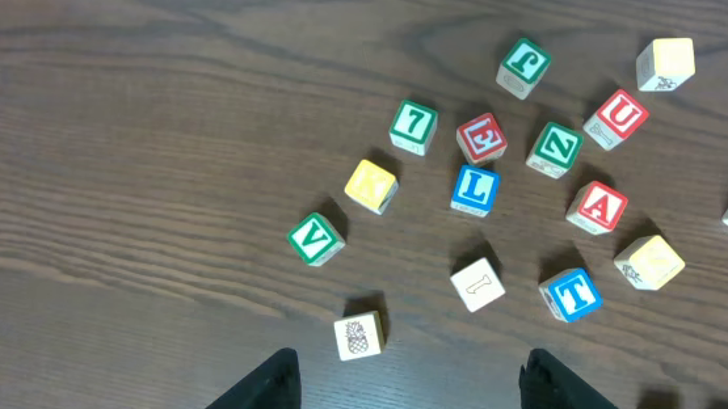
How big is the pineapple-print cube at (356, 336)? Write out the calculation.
Actual size: about 3.5 cm
Edge pixels: (336, 341), (382, 331)
Size in the image = sqrt((382 - 336)^2 + (341 - 331)^2) = 47 px
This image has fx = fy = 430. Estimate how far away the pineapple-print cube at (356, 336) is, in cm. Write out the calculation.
Depth = focal length * actual size / size in the image = 430 * 3.5 / 47 = 32.0 cm
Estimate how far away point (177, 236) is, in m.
0.36
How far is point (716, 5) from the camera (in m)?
0.36
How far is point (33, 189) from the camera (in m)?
0.38
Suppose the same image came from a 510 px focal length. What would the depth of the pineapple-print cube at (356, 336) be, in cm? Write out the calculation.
Depth = focal length * actual size / size in the image = 510 * 3.5 / 47 = 38.0 cm
